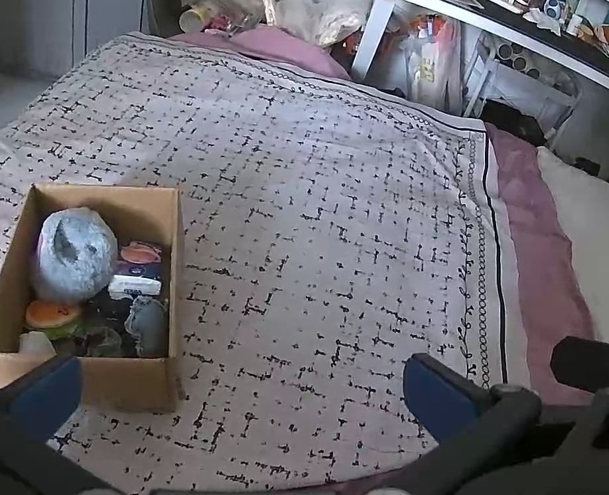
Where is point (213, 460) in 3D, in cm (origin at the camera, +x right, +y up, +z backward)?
(-7.2, -17.9, -38.0)

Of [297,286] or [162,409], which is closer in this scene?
[162,409]

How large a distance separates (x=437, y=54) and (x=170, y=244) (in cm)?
96.3

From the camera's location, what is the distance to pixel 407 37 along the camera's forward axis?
121.0cm

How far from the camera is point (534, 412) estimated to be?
85 mm

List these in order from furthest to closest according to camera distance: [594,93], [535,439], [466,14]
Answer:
[594,93] → [466,14] → [535,439]

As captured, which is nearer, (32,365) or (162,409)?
(32,365)

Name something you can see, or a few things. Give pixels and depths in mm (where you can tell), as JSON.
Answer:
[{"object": "bed", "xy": [316, 195], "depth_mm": 655}, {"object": "patterned blanket", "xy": [316, 227], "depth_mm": 608}, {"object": "grey-blue plush ball", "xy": [69, 256], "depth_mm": 415}, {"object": "open cardboard box", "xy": [89, 373]}, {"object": "orange plush", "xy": [50, 314], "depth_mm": 409}]

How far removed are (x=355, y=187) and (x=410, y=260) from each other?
0.14m

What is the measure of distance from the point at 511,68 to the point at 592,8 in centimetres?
37.8

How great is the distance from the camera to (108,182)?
59.2cm

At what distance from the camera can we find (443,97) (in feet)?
4.06

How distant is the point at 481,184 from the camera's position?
807mm

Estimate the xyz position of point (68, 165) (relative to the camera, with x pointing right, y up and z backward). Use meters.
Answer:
(-0.314, 0.110, -0.601)

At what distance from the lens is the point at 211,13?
109.6 centimetres

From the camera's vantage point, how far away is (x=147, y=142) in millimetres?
673

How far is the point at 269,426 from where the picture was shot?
16.22 inches

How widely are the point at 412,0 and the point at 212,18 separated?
50.0 centimetres
